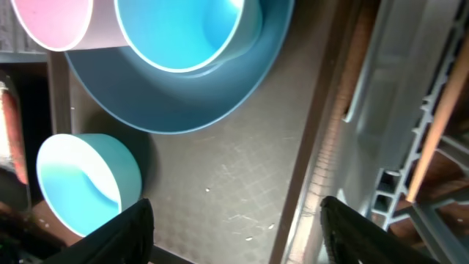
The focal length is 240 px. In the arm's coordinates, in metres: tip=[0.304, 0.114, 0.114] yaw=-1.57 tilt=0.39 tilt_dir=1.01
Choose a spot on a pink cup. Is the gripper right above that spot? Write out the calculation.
Pink cup: at (69, 25)
Where the gripper would land: (280, 141)
Gap right in the picture ≈ -0.140 m
Gap up in the picture ≈ 0.090 m
Picture right, in the arm's axes = (cos(yaw), sin(yaw)) = (cos(-1.57), sin(-1.57)) = (0.001, -1.000)
Picture up, in the arm's axes = (-sin(yaw), cos(yaw)) = (1.000, 0.001)
Move = gap right × picture right + gap up × picture up = -0.140 × (0.001, -1.000) + 0.090 × (1.000, 0.001) = (0.090, 0.140) m
New position = tip + move = (0.304, 0.114) + (0.090, 0.140) = (0.394, 0.254) m
Distance to move = √(0.090² + 0.140²) = 0.166 m
Lined up (within 0.02 m)? 0.166 ≥ 0.02, so no
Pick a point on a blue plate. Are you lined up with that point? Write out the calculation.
Blue plate: at (166, 103)
Where the gripper would land: (280, 141)
Gap right in the picture ≈ -0.103 m
Gap up in the picture ≈ 0.031 m
Picture right, in the arm's axes = (cos(yaw), sin(yaw)) = (cos(-1.57), sin(-1.57)) = (0.001, -1.000)
Picture up, in the arm's axes = (-sin(yaw), cos(yaw)) = (1.000, 0.001)
Move = gap right × picture right + gap up × picture up = -0.103 × (0.001, -1.000) + 0.031 × (1.000, 0.001) = (0.031, 0.103) m
New position = tip + move = (0.304, 0.114) + (0.031, 0.103) = (0.335, 0.217) m
Distance to move = √(0.031² + 0.103²) = 0.108 m
Lined up (within 0.02 m)? 0.108 ≥ 0.02, so no
